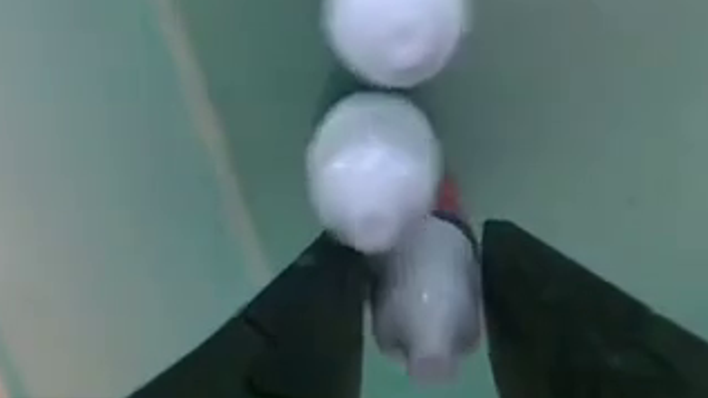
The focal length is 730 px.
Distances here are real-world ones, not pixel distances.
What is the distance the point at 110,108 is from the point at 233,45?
0.03 m

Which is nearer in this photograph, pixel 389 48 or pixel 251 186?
pixel 389 48

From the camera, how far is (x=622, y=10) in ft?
0.39

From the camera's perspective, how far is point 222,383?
63 millimetres

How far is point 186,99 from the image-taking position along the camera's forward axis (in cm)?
12.8

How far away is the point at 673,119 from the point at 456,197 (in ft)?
0.13

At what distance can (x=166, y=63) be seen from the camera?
0.13 metres

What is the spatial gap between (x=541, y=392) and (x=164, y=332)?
0.09 metres

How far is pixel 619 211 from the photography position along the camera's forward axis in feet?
0.44

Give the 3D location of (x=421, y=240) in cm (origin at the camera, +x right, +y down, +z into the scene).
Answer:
(1.0, 0.6, 10.8)

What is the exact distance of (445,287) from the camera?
10.4cm

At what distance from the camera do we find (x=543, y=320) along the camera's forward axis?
3.15 inches

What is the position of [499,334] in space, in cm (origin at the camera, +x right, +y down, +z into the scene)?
(1.9, 1.8, 9.7)

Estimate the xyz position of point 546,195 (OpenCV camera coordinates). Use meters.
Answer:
(0.035, -0.001, 0.134)

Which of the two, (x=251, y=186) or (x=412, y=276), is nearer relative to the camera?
(x=412, y=276)

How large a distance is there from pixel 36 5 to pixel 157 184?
38 mm

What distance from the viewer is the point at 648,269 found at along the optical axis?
0.14m

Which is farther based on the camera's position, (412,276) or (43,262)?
(43,262)

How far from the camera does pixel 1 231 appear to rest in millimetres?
140

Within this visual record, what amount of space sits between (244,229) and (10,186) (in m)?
0.04

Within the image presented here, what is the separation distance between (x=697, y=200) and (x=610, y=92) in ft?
0.09
